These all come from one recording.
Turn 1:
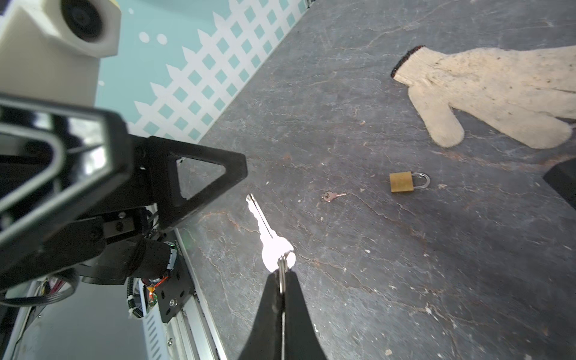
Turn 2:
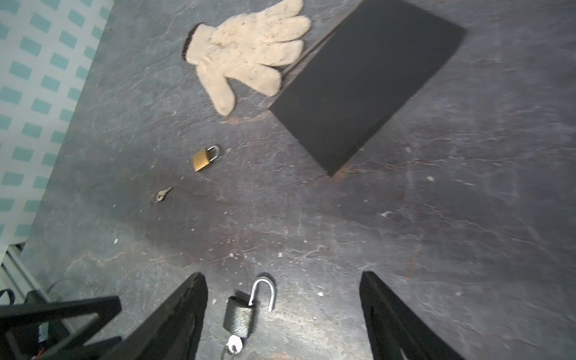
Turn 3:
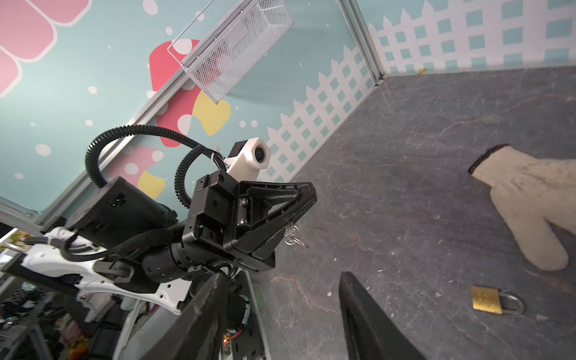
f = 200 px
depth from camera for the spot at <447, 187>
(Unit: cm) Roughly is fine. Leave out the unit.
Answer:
35
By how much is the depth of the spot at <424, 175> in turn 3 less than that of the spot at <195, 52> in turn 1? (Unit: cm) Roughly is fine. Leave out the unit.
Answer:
16
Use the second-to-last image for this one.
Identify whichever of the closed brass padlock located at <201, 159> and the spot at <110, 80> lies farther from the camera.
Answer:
spot at <110, 80>
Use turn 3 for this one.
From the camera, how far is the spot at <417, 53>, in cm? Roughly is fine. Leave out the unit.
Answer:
58
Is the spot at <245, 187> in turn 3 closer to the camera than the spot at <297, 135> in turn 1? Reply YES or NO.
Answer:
YES
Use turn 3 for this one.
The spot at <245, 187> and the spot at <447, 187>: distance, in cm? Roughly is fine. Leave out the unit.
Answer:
35
